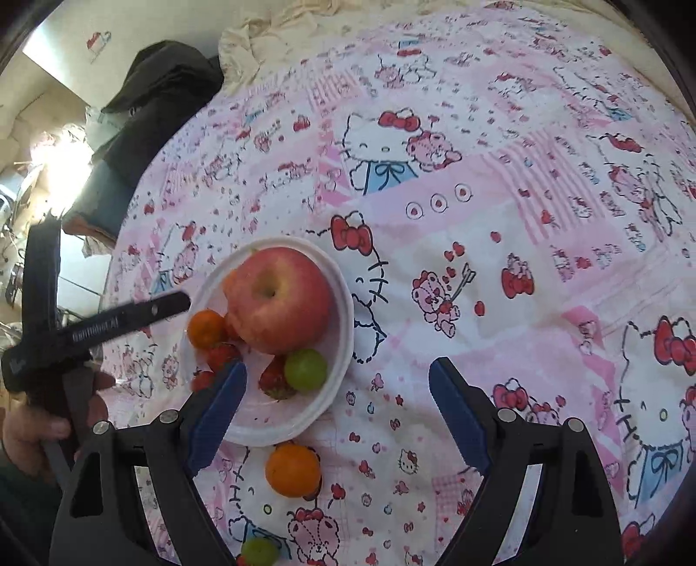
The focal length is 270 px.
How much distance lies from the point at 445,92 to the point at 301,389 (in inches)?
13.97

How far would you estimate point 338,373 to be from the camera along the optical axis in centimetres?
18.7

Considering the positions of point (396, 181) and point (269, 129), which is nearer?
point (396, 181)

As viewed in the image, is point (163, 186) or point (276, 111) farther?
point (163, 186)

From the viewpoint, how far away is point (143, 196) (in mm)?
407

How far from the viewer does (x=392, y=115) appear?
0.26m

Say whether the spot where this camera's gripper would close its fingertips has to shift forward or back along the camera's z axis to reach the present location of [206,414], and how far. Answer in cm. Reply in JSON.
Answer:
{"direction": "back", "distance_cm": 5.6}

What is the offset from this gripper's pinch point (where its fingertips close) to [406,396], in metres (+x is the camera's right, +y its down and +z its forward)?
(0.045, 0.034, 0.034)

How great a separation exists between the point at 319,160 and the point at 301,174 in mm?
33

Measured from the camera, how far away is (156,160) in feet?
1.44

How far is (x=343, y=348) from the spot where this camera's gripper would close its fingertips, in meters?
0.07

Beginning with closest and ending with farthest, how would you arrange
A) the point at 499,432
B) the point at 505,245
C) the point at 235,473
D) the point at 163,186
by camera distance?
1. the point at 499,432
2. the point at 505,245
3. the point at 235,473
4. the point at 163,186

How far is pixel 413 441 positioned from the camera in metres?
0.15

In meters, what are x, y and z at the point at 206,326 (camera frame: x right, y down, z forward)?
(-0.129, 0.036, 0.242)

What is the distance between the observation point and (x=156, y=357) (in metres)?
0.30

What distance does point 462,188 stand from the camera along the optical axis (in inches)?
7.59

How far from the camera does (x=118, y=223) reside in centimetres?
44.1

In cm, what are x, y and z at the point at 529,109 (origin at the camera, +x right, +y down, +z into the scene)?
(20.6, -19.3, 18.2)

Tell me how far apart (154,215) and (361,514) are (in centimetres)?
53.4

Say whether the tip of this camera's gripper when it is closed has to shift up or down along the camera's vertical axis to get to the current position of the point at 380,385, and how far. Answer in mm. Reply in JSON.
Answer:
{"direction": "down", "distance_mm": 30}

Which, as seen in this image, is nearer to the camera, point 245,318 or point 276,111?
point 245,318

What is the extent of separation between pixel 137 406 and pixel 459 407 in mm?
399

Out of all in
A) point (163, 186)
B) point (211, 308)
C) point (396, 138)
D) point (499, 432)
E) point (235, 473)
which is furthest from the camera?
point (163, 186)

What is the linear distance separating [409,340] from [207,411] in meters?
0.14

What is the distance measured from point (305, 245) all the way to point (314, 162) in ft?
0.40

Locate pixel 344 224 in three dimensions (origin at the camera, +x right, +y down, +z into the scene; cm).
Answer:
(0.6, -5.7, 23.2)

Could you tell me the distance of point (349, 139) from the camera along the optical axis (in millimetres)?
266
